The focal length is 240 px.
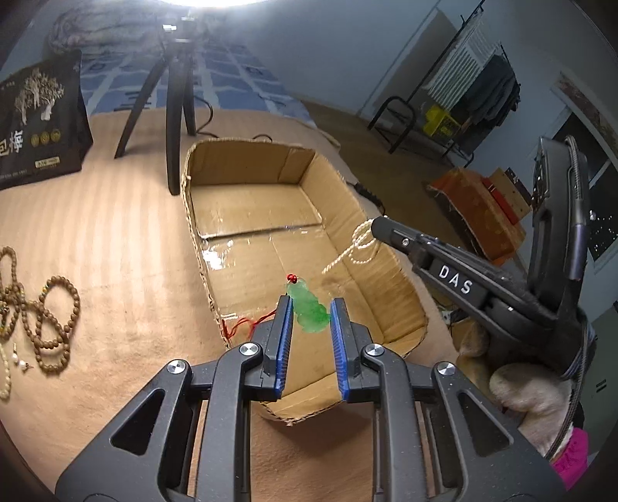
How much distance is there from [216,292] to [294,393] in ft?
0.363

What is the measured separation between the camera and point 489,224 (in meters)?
1.140

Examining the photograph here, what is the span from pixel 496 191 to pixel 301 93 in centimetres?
160.8

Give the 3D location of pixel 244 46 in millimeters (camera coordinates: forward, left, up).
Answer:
(943, 361, 1094)

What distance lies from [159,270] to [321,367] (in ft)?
0.561

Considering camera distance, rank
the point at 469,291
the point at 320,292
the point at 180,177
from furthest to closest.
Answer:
the point at 180,177
the point at 320,292
the point at 469,291

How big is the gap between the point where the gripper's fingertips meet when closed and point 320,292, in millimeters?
111

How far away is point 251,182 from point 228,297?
0.156 meters

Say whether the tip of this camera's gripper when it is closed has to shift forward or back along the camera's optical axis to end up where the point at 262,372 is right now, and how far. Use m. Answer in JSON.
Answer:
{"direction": "back", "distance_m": 0.060}

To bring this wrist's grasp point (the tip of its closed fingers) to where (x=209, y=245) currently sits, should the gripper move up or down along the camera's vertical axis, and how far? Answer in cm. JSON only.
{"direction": "up", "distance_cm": 3.3}

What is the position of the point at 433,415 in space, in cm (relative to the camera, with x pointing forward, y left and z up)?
(5.1, -3.8, -5.3)

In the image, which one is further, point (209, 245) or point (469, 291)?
point (209, 245)

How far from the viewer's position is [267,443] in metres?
0.139

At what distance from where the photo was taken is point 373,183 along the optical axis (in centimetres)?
121.0

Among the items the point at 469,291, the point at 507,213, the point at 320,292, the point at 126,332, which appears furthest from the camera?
the point at 507,213

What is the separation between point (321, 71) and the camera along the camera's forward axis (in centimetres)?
140.9

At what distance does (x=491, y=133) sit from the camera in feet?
6.263

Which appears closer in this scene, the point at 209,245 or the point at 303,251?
the point at 209,245

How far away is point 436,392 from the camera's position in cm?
5.4

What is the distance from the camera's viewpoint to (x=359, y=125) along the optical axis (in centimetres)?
171.6

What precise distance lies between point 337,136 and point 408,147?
2.883ft

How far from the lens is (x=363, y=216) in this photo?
25.8cm

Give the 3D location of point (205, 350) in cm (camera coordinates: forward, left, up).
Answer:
(16.6, 8.5, -8.6)

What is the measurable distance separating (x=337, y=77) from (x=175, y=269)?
73.31 inches

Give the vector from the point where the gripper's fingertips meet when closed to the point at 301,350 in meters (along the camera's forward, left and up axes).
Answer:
(0.066, 0.007, -0.059)

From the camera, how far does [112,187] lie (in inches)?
8.02

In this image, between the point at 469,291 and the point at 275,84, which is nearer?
the point at 469,291
